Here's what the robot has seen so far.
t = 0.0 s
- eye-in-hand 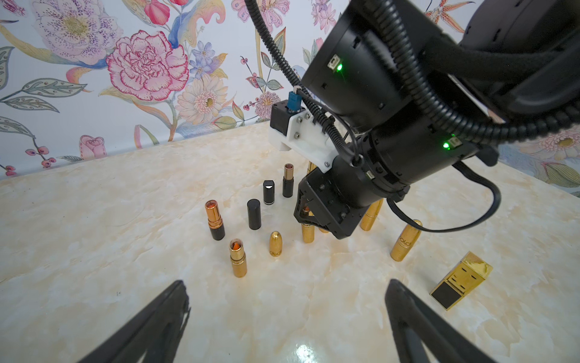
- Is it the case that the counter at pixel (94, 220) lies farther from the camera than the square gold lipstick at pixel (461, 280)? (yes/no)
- Yes
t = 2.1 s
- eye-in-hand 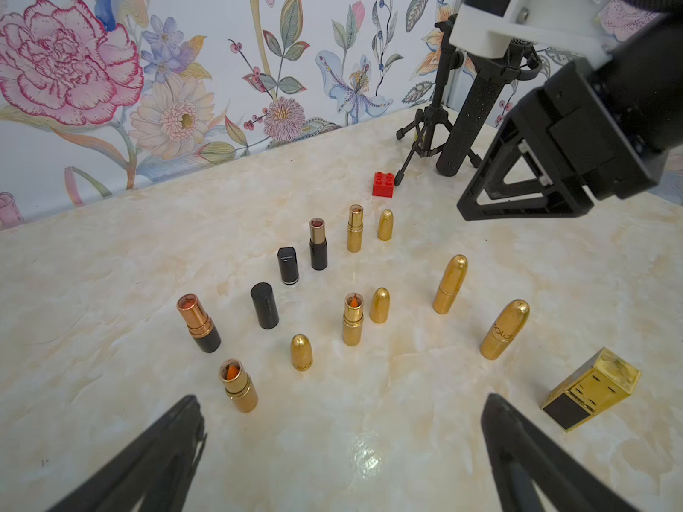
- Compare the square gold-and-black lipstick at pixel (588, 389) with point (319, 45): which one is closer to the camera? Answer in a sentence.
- When the square gold-and-black lipstick at pixel (588, 389) and point (319, 45) are compared by distance to the camera, the closer is the square gold-and-black lipstick at pixel (588, 389).
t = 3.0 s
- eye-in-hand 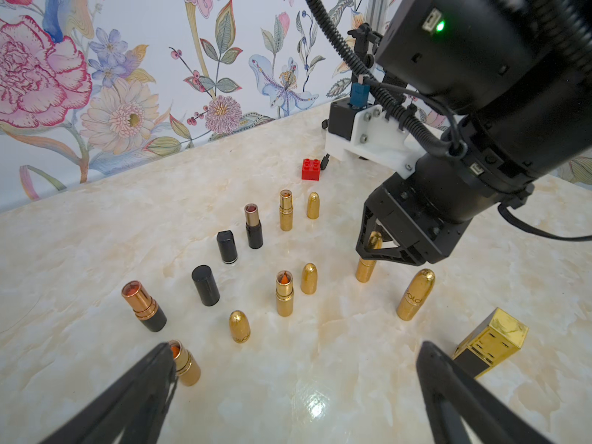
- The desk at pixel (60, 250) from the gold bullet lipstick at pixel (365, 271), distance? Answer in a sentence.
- In the real scene, the desk at pixel (60, 250) and the gold bullet lipstick at pixel (365, 271) are separated by 40.5 cm, point to point.
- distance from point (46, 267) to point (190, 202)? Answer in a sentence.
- Measured point to point, point (46, 267) and point (190, 202) are 19.1 cm apart.
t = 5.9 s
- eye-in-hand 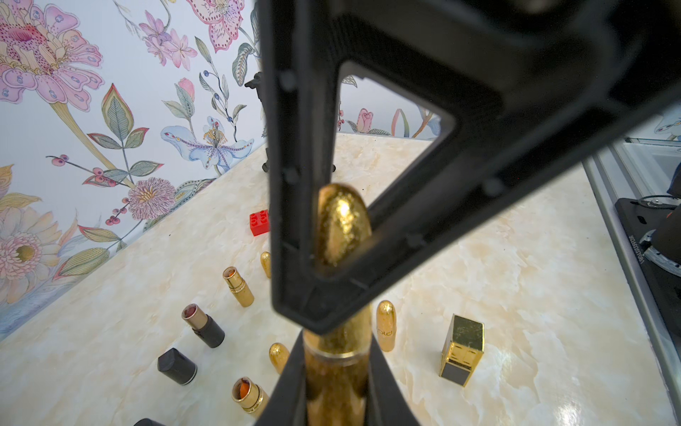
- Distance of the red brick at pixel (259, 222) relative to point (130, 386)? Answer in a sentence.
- The 3D distance between point (130, 386) and the red brick at pixel (259, 222) comes to 23.8 cm.
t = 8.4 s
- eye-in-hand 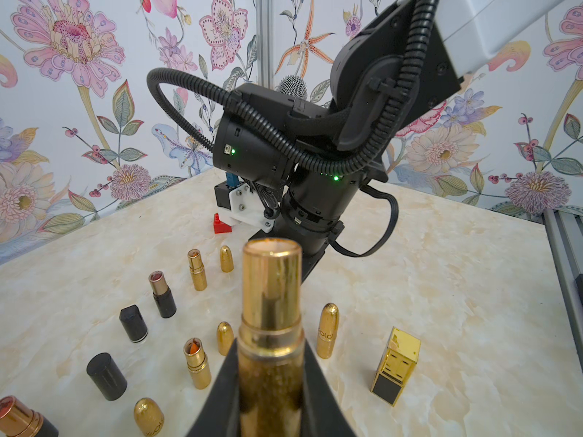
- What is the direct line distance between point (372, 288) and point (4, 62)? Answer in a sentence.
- Going straight from point (372, 288) to point (4, 62) covers 62.5 cm.
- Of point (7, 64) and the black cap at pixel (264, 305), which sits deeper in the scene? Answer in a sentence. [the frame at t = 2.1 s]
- Of point (7, 64) and the black cap at pixel (264, 305), the one with the larger depth is point (7, 64).
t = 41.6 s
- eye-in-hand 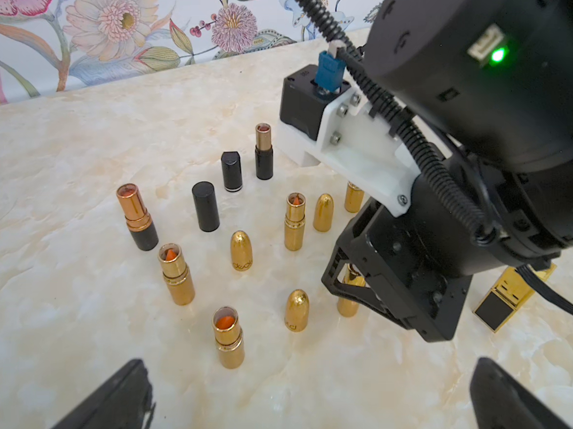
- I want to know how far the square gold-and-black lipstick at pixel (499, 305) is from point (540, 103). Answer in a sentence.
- Going straight from the square gold-and-black lipstick at pixel (499, 305) to point (540, 103) covers 23.9 cm.
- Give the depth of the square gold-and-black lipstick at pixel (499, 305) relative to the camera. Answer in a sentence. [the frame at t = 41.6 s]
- The distance from the camera to the square gold-and-black lipstick at pixel (499, 305) is 26.0 cm.
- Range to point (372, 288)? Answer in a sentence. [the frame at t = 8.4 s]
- Point (372, 288) has a depth from the camera of 36.8 cm.
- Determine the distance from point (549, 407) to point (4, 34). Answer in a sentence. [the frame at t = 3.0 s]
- The straight-line distance between point (549, 407) and point (4, 34) is 73.2 cm.
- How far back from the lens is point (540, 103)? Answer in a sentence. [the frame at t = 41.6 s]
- From the lens, point (540, 103) is about 7.1 cm away.
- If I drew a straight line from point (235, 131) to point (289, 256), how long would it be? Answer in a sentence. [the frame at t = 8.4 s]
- The vector from point (235, 131) to point (289, 256) has a length of 13.2 cm.
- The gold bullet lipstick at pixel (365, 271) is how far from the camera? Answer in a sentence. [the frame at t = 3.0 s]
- The camera is separated from the gold bullet lipstick at pixel (365, 271) by 29.9 cm.
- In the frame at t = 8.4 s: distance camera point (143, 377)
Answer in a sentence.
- The depth of point (143, 377) is 25.4 cm.
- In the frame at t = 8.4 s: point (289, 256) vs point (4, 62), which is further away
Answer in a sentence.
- Between point (289, 256) and point (4, 62), the one lying at greater depth is point (4, 62).
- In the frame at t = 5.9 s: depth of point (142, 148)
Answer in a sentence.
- The z-distance from the camera to point (142, 148) is 46.5 cm.
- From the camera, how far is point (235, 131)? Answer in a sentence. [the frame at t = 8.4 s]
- The image puts point (235, 131) at a depth of 17.3 cm.
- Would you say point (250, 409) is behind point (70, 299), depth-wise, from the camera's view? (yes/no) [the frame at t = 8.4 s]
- No
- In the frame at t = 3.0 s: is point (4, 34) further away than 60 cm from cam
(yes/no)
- No
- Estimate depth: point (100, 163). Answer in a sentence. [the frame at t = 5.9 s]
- By my estimate, point (100, 163) is 41.6 cm from the camera.
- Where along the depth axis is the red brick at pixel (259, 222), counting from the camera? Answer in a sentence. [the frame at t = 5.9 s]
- The red brick at pixel (259, 222) sits 41.2 cm from the camera.
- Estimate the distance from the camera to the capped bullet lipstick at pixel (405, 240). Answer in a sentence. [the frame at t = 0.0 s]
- From the lens, the capped bullet lipstick at pixel (405, 240) is about 27.6 cm away.
